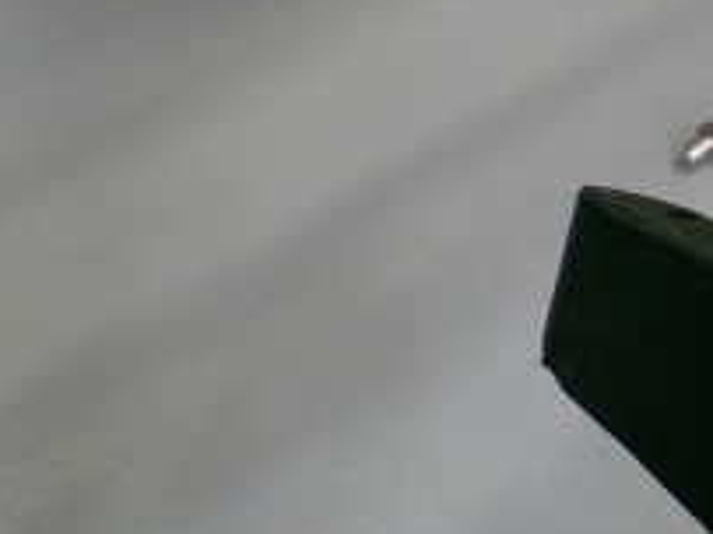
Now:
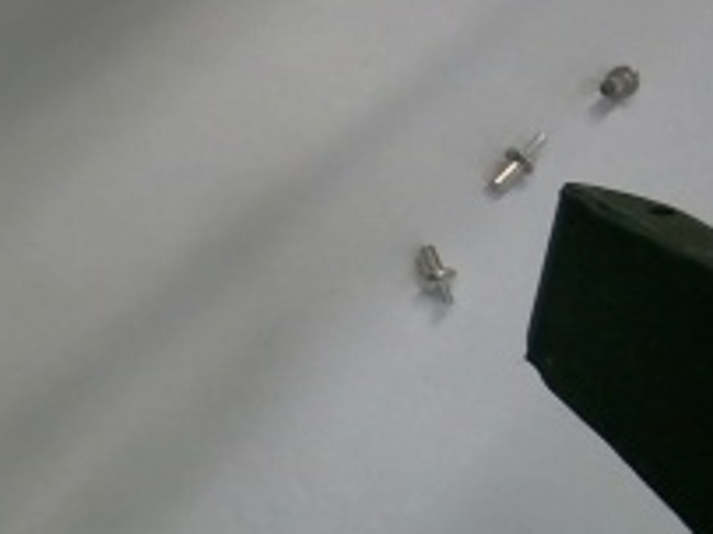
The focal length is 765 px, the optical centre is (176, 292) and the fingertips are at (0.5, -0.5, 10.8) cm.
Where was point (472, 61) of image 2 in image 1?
[663, 38]
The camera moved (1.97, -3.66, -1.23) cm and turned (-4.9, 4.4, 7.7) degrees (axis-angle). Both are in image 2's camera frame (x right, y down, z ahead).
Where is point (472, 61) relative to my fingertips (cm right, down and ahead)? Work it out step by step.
In image 1: (663, 38)
Lens distortion: small
With the camera's turn undone = (663, 38) rotated by (4.9, -4.4, -7.7) degrees = (558, -83)
Disparity in y = -83 − 61 = -144 px
Pixels from centre = -83 − 292 = -375 px
Depth = (focal length × move down − pixels from centre × move ahead) / disparity = (765 × (-3.66) − (-375) × (-1.23)) / (-144) = (-2799.9 − 461.25) / (-144) = -3261.15 / (-144) = 22.6 cm
Right of the camera = (x − centre x) × depth / focal length = (472 − 176) × 22.6 / 765 = 8.7 cm
Down from the camera = (y − centre y) × depth / focal length = (61 − 292) × 22.6 / 765 = -6.8 cm
From the fingertips = (right, down, depth) − fingertips = (8.7, -6.8, 22.6) − (0.5, -0.5, 10.8) = (8.2, -6.3, 11.8) cm
Would the fingertips close on that exact spot? no
